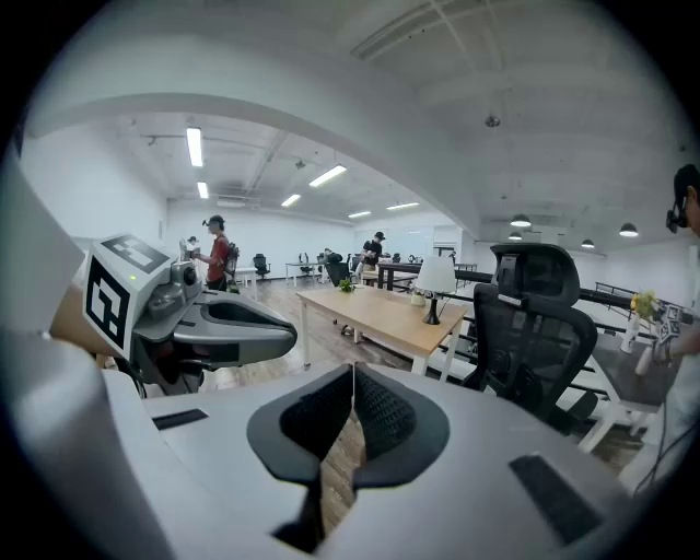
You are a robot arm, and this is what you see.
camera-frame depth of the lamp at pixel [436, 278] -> Its depth is about 78.0 centimetres.
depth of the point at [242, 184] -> Its depth is about 471.7 centimetres.
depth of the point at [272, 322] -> Its depth is about 16.2 centimetres.
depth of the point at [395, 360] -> Its depth is about 175.3 centimetres.
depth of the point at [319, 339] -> Its depth is about 220.1 centimetres.
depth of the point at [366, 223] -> Its depth is about 647.8 centimetres.
